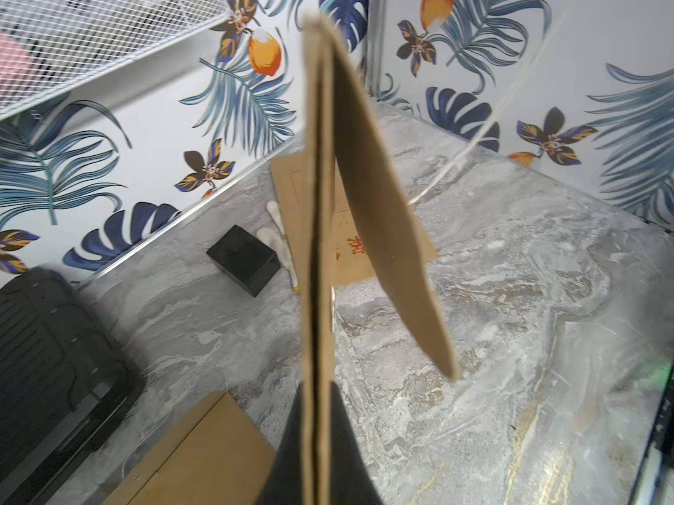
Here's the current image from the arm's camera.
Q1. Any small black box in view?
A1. Yes.

